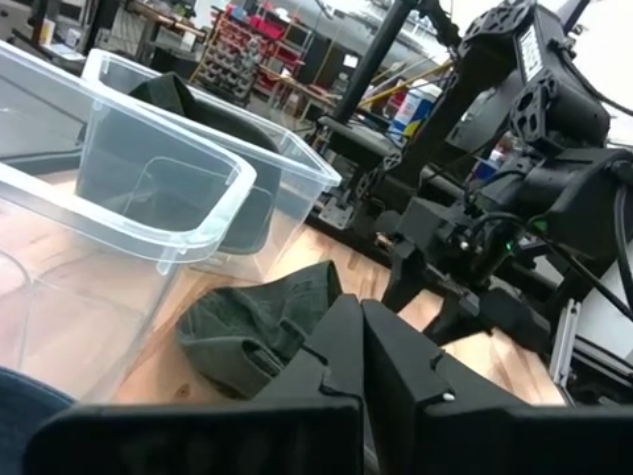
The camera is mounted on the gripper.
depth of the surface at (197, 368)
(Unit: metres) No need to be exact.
About 0.33 metres.
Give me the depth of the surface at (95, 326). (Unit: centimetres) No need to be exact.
The camera is 21 centimetres from the surface at (95, 326).
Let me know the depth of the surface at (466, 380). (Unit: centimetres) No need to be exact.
The depth is 6 centimetres.
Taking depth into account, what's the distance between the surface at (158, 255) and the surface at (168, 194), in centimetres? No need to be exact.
Approximately 22 centimetres.
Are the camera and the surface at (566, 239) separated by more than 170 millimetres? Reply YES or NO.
YES
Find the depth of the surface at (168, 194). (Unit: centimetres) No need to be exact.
Close to 38 centimetres.
